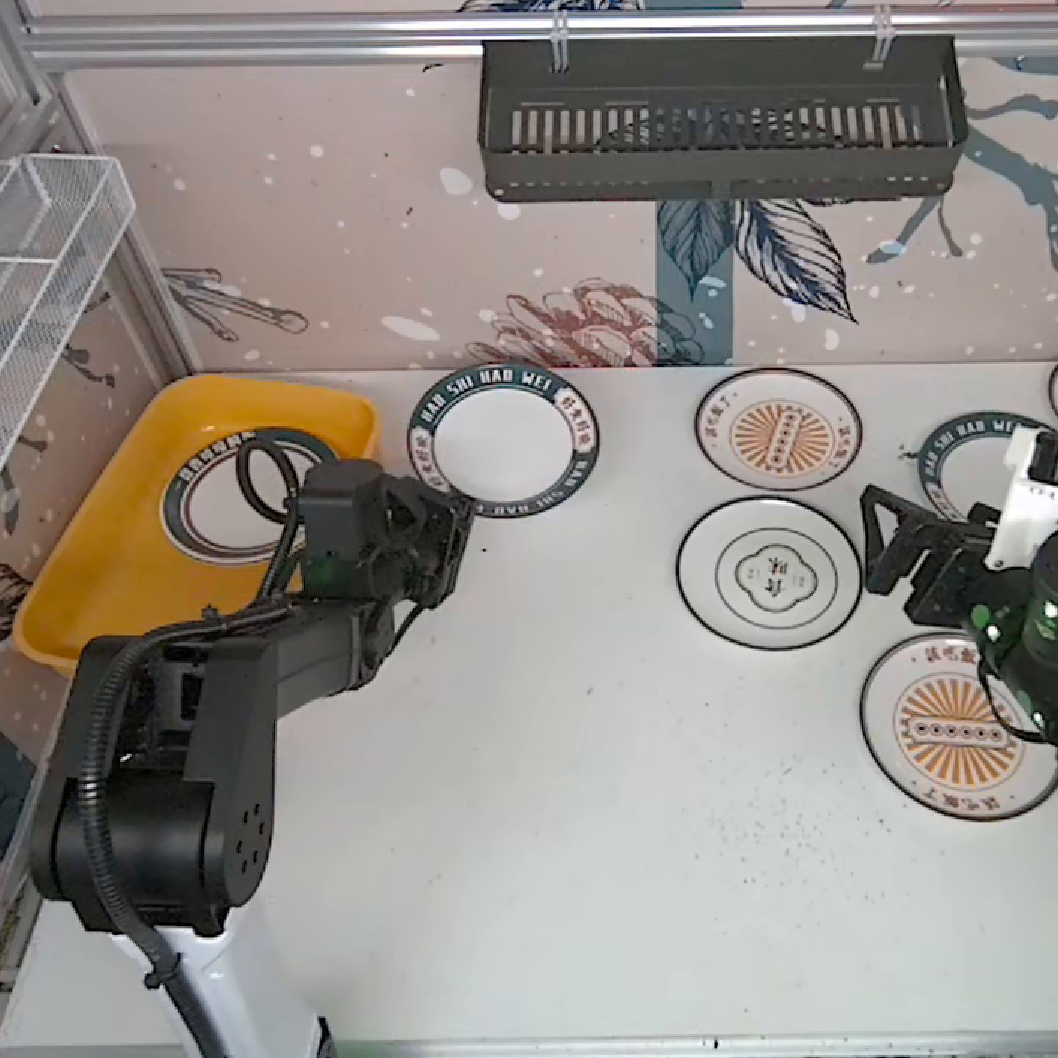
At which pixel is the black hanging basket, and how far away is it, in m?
(635, 129), 1.072 m
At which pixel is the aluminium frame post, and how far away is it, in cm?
(84, 132), 101.2 cm
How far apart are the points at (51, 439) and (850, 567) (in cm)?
76.6
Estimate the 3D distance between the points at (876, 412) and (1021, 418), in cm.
15.5
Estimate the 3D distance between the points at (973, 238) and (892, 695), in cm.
49.4
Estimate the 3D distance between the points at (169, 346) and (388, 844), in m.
0.622
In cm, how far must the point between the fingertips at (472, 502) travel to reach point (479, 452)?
5.9
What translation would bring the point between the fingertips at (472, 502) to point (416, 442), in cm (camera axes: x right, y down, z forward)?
-5.5, -5.5, 2.2
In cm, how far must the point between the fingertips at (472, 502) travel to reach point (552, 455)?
9.0
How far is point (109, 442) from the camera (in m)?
1.097
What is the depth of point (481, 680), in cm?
99.1
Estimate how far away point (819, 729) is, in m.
0.949
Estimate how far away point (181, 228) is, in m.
1.111
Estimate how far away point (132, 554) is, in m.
1.050
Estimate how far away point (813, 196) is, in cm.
110.9
